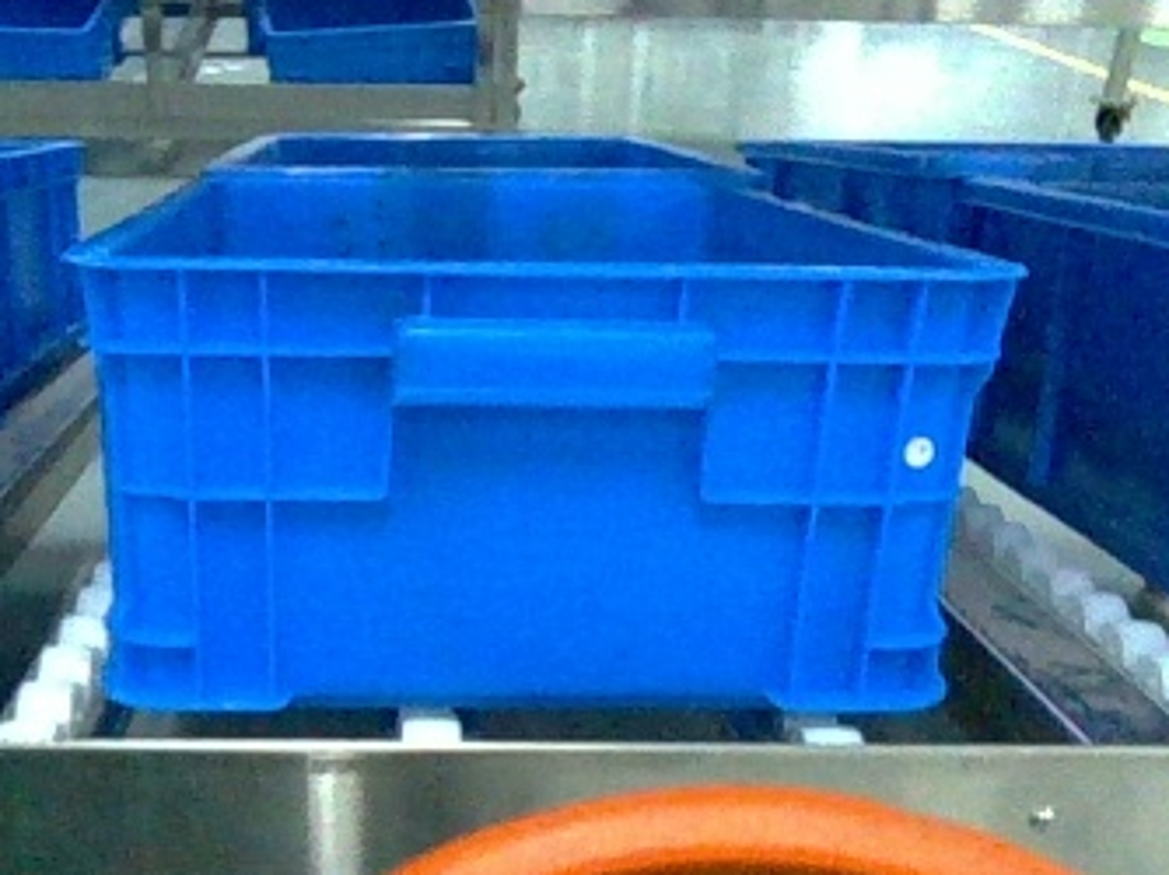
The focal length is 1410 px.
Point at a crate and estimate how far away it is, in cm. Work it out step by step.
Pixel: (530, 435)
Endpoints: (106, 439), (964, 439)
Span in pixels = 964 - 106 = 858 px
Real span ~ 29.5 cm
Distance = focal length * real span / span in pixels = 1410 * 29.5 / 858 = 48.5 cm
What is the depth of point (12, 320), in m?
1.034
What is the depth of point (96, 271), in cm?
45.1
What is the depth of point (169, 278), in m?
0.450
